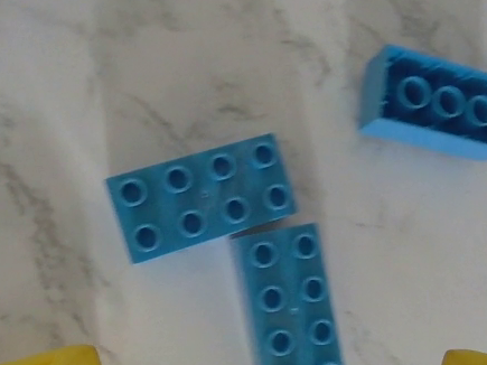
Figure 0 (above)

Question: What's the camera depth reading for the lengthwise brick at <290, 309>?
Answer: 162 mm.

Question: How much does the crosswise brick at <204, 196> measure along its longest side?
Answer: 62 mm.

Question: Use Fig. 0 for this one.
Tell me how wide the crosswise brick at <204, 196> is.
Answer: 30 mm.

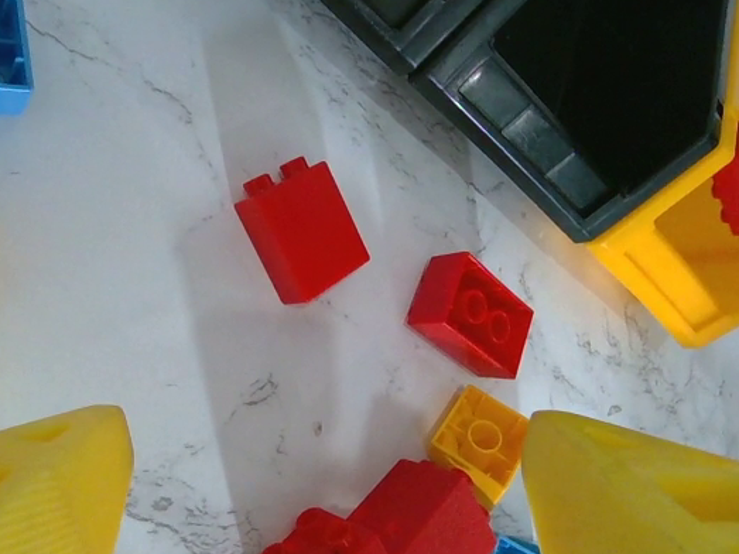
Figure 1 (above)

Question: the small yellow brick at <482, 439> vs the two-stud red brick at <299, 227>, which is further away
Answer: The small yellow brick.

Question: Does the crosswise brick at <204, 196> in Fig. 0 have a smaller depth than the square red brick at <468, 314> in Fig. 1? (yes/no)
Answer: Yes.

